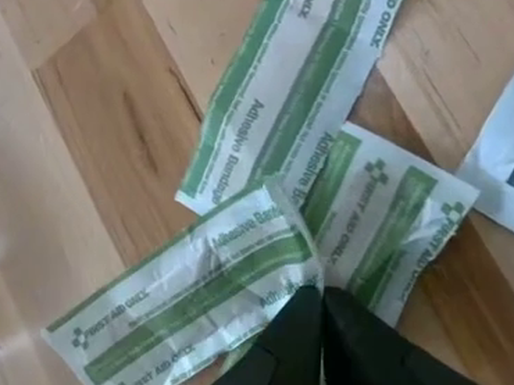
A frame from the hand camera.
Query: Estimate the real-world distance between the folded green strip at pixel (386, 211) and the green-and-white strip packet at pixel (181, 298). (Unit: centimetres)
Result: 6.0 cm.
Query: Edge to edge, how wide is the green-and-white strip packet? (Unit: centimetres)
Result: 3.3 cm.
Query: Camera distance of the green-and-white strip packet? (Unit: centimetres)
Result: 12.3 cm.
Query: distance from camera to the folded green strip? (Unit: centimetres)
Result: 10.3 cm.
